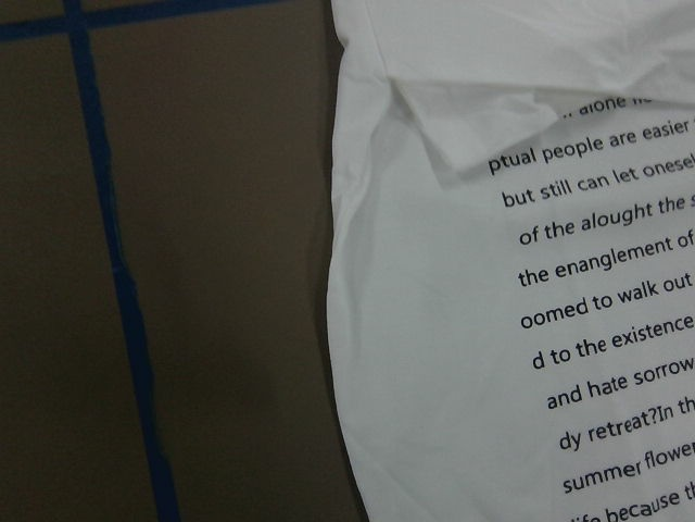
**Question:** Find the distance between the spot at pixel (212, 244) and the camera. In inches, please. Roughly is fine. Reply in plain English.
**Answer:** 9 inches from the camera.

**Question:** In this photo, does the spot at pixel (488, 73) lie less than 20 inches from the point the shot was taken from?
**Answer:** yes

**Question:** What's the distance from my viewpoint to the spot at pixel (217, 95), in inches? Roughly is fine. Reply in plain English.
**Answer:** 9 inches.

